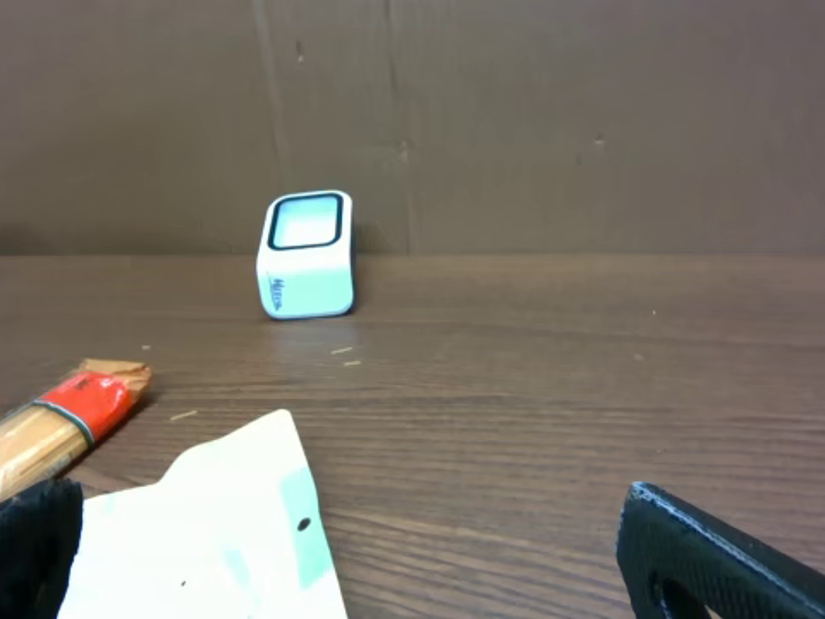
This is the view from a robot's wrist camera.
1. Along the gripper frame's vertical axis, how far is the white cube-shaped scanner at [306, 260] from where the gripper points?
down by 0.104 meters
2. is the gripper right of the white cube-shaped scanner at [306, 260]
yes
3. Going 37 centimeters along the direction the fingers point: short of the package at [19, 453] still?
no
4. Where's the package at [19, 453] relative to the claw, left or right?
left
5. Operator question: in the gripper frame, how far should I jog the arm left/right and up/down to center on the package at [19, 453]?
left by 0.176 meters, then down by 0.124 meters
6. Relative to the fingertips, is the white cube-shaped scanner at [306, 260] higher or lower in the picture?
higher
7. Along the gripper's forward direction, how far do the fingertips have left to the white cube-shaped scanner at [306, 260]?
0.416 meters
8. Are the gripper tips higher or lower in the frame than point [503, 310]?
lower
